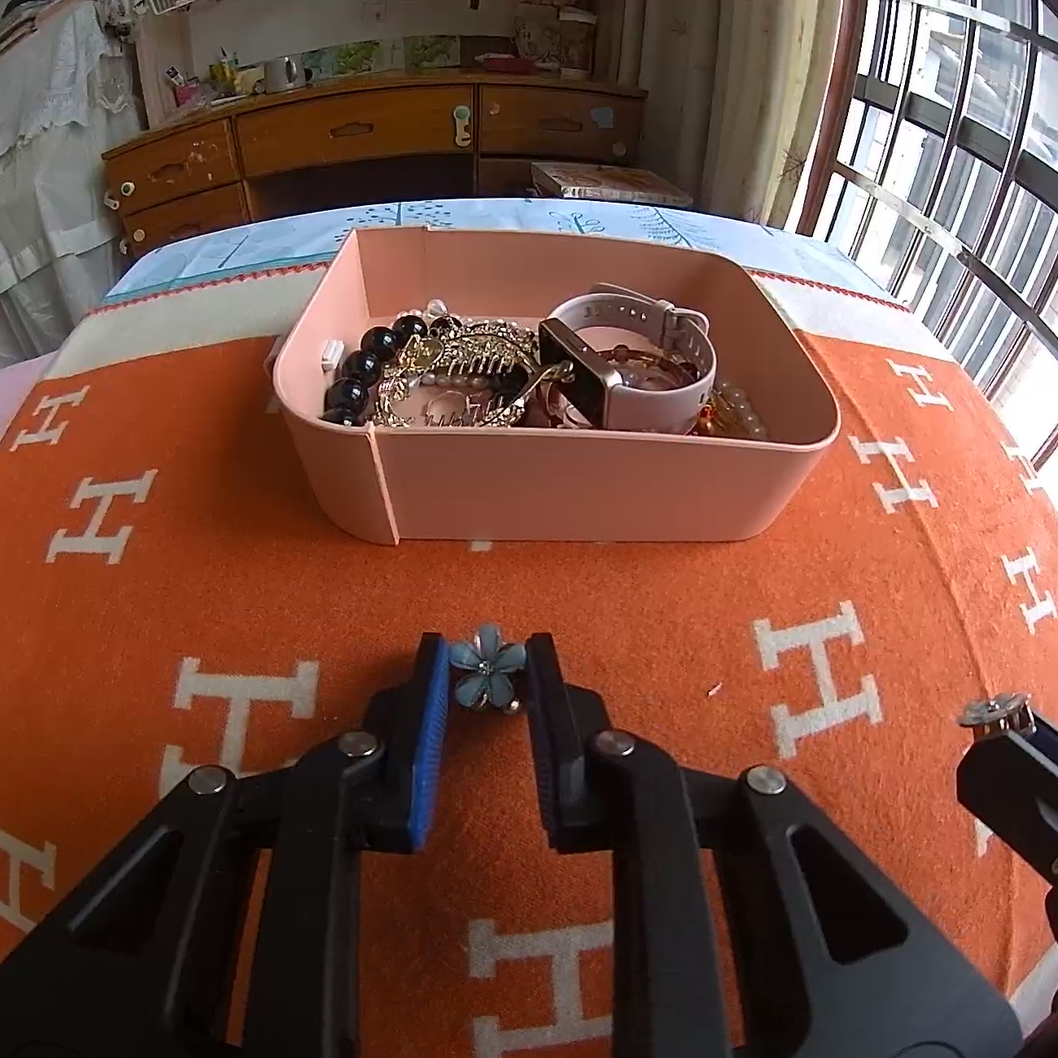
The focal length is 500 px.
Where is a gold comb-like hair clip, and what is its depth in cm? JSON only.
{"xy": [470, 358], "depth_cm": 18.5}
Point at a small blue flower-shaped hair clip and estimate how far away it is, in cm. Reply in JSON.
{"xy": [486, 671], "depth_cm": 11.9}
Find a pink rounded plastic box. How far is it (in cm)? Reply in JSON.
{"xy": [583, 496], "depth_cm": 13.7}
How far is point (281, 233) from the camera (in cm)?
31.6
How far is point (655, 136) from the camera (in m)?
0.775
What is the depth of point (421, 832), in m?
0.068
